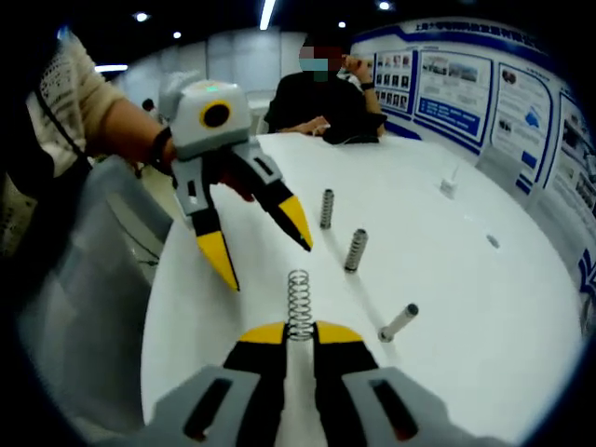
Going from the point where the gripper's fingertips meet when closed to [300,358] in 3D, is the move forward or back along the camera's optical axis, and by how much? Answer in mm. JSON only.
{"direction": "forward", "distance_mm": 21}

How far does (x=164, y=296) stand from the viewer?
0.180m

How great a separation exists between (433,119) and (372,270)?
2.686 m

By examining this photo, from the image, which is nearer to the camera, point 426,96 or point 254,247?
point 254,247

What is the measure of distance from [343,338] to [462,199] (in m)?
0.507

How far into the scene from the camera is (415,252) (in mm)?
242

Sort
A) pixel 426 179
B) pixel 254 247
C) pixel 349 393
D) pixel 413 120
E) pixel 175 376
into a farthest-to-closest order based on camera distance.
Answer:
1. pixel 413 120
2. pixel 426 179
3. pixel 254 247
4. pixel 175 376
5. pixel 349 393

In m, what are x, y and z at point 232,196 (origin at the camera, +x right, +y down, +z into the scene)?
(-0.126, -0.061, 0.338)

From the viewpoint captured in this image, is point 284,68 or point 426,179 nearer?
point 426,179

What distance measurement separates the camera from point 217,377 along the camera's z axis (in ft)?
0.154

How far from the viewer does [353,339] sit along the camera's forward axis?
79 millimetres

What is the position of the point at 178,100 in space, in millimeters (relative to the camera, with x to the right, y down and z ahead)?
(-104, -111, 114)

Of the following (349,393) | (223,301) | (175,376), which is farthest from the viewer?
(223,301)

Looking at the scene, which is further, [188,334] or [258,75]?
[258,75]

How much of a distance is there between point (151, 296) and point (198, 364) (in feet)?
0.356

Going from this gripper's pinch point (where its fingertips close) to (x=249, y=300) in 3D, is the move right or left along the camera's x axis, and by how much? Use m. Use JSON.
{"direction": "left", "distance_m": 0.058}

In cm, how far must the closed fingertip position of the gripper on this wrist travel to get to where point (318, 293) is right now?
7.5

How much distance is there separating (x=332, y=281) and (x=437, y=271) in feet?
0.490

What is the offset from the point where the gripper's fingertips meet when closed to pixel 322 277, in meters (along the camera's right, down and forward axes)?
(0.020, -0.010, 0.090)

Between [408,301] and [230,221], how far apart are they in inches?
10.46

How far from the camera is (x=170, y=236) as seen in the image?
0.258 m

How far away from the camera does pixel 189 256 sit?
0.229 m

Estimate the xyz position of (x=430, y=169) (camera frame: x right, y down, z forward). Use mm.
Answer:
(413, -197, 507)

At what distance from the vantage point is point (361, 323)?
172 mm

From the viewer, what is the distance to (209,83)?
0.123 m

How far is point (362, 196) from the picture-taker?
347mm

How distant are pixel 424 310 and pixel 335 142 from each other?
562 millimetres
